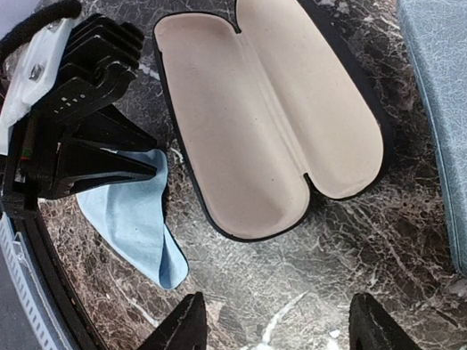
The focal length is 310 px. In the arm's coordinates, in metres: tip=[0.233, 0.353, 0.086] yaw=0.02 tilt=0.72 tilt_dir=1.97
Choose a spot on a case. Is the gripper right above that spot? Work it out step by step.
Case: at (278, 114)
Going straight down, the gripper lands at: (319, 272)
Error right in the picture ~ -0.020 m
Error up in the picture ~ 0.091 m
Picture right, in the arm's axes = (cos(yaw), sin(yaw)) = (cos(0.02), sin(0.02)) = (1.000, 0.020)
Picture up, in the arm's axes = (-sin(yaw), cos(yaw)) = (-0.020, 1.000)
Move = error right * picture right + error up * picture up = -0.020 * (1.000, 0.020) + 0.091 * (-0.020, 1.000) = (-0.022, 0.091) m
Target = tip + move = (0.233, 0.353) + (-0.022, 0.091) = (0.211, 0.444) m
Length of the move = sqrt((-0.022)**2 + 0.091**2) = 0.094 m
Lined up (within 0.02 m)? 0.094 >= 0.02, so no
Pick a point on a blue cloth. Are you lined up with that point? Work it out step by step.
Blue cloth: at (123, 211)
Going straight down, the gripper lands at: (319, 272)
Error right in the picture ~ -0.143 m
Error up in the picture ~ 0.034 m
Picture right, in the arm's axes = (cos(yaw), sin(yaw)) = (cos(0.02), sin(0.02)) = (1.000, 0.020)
Picture up, in the arm's axes = (-sin(yaw), cos(yaw)) = (-0.020, 1.000)
Move = error right * picture right + error up * picture up = -0.143 * (1.000, 0.020) + 0.034 * (-0.020, 1.000) = (-0.144, 0.031) m
Target = tip + move = (0.233, 0.353) + (-0.144, 0.031) = (0.089, 0.384) m
Length of the move = sqrt((-0.144)**2 + 0.031**2) = 0.147 m
Lined up (within 0.02 m)? 0.147 >= 0.02, so no
